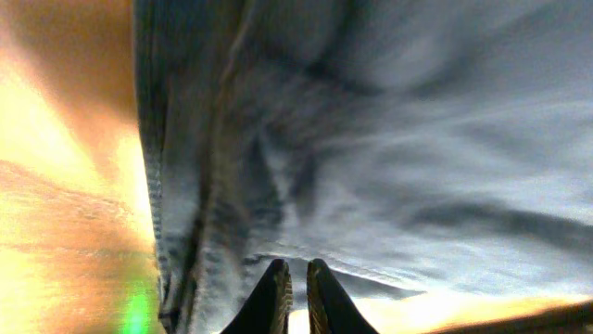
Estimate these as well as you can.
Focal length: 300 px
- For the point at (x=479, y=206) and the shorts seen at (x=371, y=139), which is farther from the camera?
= point at (x=479, y=206)
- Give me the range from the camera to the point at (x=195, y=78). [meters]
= 0.074
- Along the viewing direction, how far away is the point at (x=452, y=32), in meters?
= 0.083
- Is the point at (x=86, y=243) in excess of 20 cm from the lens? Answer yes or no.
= No
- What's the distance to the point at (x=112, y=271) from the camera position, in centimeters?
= 10.5
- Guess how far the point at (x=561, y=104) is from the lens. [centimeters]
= 11.1
